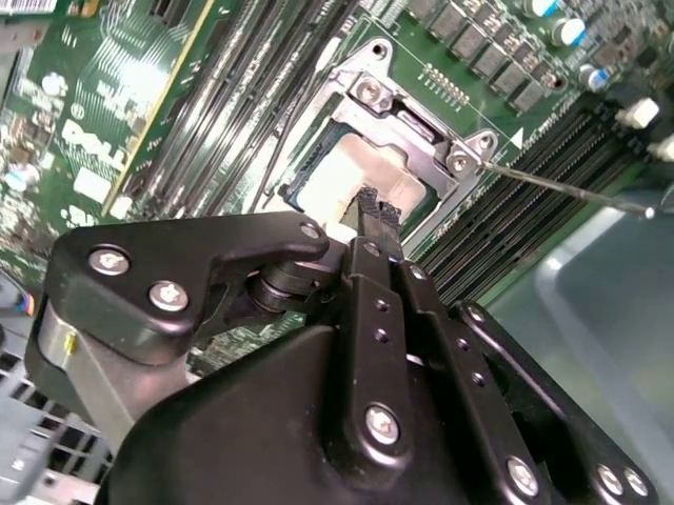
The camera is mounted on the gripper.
**Question:** Pick the farther one: pixel <554, 428> or the cpu cover at pixel <416, 126>.
A: pixel <554, 428>
B: the cpu cover at pixel <416, 126>
**Answer:** B: the cpu cover at pixel <416, 126>

**Question:** Which is closest to the camera between pixel <217, 483> and pixel <282, 136>?
A: pixel <217, 483>
B: pixel <282, 136>
**Answer:** A: pixel <217, 483>

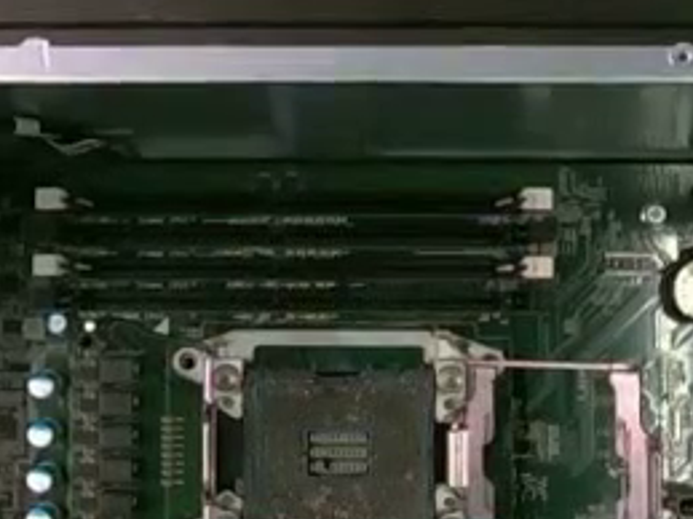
**Question:** Pick the farther one: pixel <199, 68> or the open socket at pixel <341, 434>.
A: pixel <199, 68>
B: the open socket at pixel <341, 434>
**Answer:** B: the open socket at pixel <341, 434>

**Question:** Which is closest to the camera between pixel <573, 298> and pixel <108, 49>?
A: pixel <108, 49>
B: pixel <573, 298>
**Answer:** A: pixel <108, 49>

